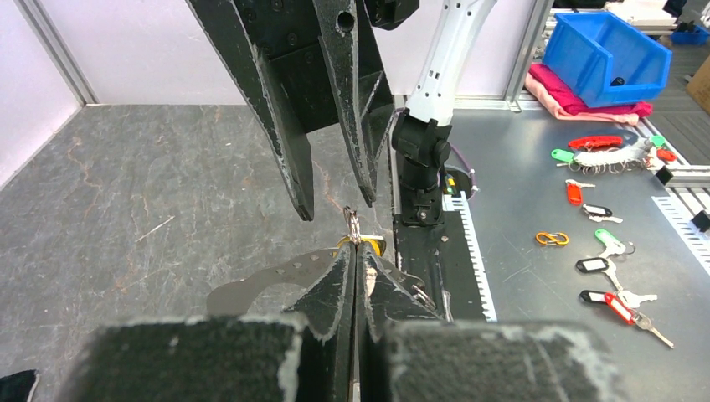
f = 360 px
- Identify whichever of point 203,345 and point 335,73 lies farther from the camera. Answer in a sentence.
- My answer is point 335,73.
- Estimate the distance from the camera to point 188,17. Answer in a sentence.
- That's 0.744 meters.
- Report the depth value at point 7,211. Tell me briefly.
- Maybe 0.611 meters.
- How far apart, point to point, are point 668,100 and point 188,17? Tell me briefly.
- Somewhere around 2.986 meters.
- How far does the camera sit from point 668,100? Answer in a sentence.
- I'd estimate 2.431 meters.
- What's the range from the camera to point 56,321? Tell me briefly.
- Depth: 0.479 meters.
